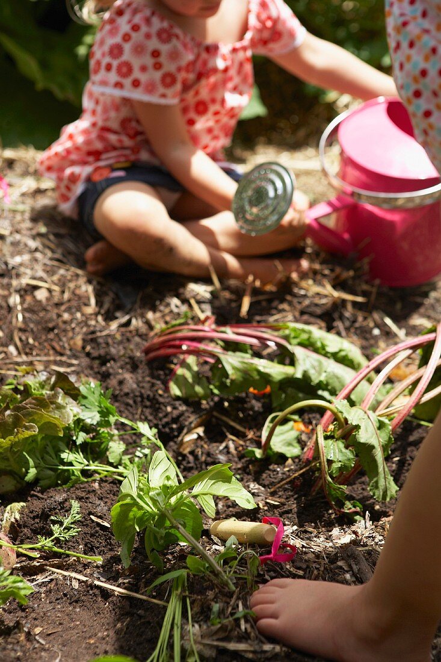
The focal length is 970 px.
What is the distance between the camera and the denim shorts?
1.49 m

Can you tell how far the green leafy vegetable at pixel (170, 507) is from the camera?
1.05 m

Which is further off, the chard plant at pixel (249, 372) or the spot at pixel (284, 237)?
the spot at pixel (284, 237)

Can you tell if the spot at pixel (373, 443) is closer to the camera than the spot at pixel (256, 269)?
yes

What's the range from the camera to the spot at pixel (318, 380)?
1.23 m

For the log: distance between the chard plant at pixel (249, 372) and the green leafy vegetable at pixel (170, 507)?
0.25 m

